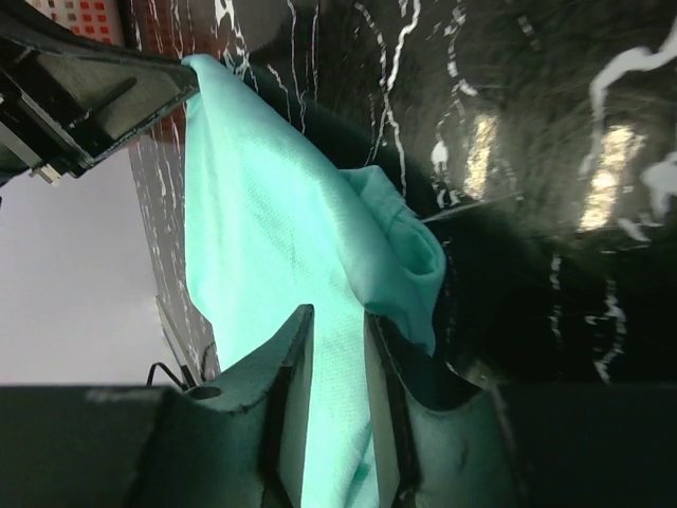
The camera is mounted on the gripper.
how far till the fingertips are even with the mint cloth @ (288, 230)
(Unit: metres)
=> 0.039 metres
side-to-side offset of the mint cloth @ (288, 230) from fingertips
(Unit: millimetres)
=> left by 21 millimetres
